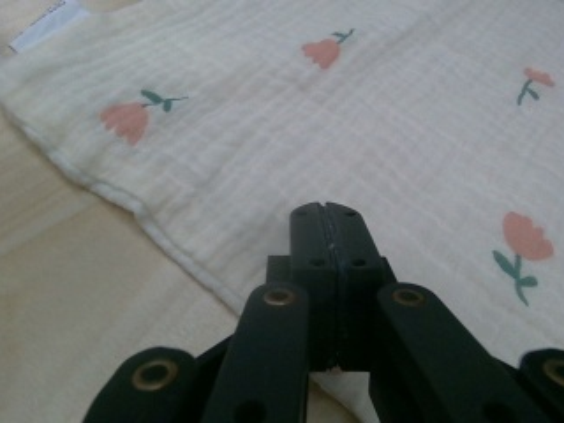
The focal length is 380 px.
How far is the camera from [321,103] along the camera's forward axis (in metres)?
0.142

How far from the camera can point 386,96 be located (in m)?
0.153

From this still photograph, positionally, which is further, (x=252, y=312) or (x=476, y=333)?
(x=476, y=333)

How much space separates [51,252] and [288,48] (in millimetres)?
116

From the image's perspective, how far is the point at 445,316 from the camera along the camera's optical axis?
6.2cm

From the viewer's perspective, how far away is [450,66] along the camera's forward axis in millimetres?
169

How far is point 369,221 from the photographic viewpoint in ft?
0.364

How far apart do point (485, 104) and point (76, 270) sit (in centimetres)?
16.4

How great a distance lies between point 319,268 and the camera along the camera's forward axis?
0.242ft

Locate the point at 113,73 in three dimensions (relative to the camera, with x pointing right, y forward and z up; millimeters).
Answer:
(-57, 130, 47)

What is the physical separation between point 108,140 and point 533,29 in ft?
0.685

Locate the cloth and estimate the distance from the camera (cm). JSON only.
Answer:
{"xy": [404, 133], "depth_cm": 13.9}

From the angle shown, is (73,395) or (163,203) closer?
(73,395)

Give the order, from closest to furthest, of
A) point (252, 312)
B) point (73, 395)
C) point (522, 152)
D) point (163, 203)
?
point (252, 312) < point (73, 395) < point (163, 203) < point (522, 152)

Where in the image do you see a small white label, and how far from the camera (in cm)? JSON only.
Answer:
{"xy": [44, 22], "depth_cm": 14.7}

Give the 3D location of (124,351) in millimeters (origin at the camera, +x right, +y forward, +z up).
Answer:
(-40, 98, -36)

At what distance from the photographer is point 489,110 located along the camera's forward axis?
15.8 centimetres

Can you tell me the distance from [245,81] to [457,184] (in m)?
0.085

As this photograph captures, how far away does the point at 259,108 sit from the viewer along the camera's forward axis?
0.446 ft
